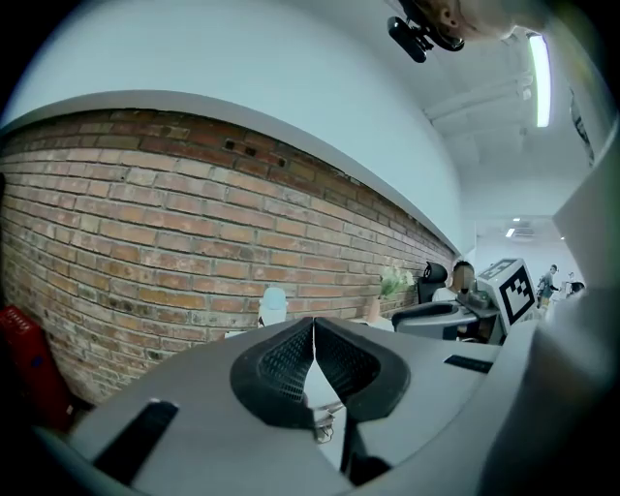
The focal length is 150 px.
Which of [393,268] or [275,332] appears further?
[393,268]

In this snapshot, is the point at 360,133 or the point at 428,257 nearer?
the point at 360,133

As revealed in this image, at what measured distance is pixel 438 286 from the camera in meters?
1.006

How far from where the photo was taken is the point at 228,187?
41.2 centimetres

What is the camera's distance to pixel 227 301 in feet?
1.378

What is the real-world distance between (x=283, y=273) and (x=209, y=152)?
48.6 cm

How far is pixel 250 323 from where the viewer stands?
456 millimetres

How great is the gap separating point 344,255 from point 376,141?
532 millimetres

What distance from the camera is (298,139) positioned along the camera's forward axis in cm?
42.8

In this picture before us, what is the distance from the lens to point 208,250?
392 millimetres

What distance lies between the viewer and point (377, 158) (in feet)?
1.759

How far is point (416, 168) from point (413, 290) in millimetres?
926

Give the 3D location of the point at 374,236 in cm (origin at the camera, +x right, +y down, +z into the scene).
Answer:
(34.1, -5.7, 75.3)

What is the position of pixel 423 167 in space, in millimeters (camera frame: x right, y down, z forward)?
(782, -559, 794)

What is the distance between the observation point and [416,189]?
720 mm

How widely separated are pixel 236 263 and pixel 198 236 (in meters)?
0.146

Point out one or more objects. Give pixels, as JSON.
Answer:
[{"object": "clip", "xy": [325, 422]}]

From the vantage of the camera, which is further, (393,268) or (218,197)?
(393,268)
